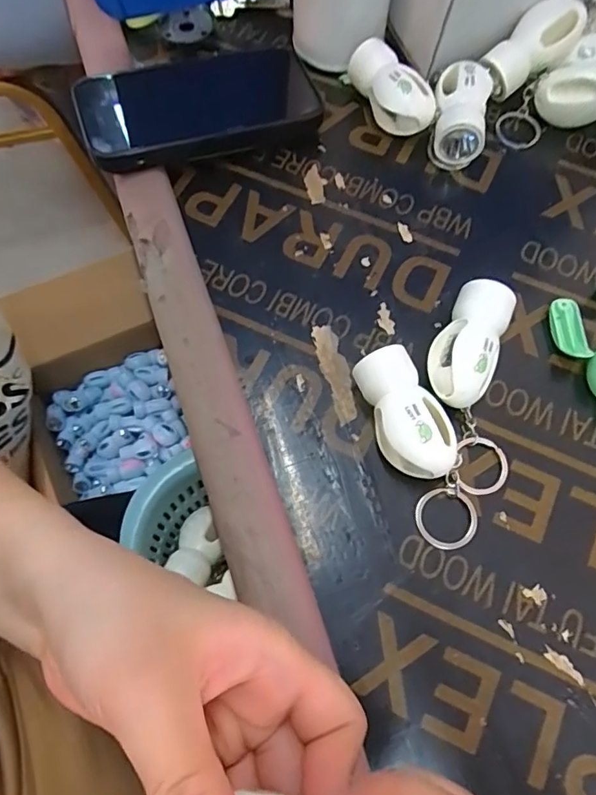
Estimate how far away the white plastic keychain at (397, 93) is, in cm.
33.2
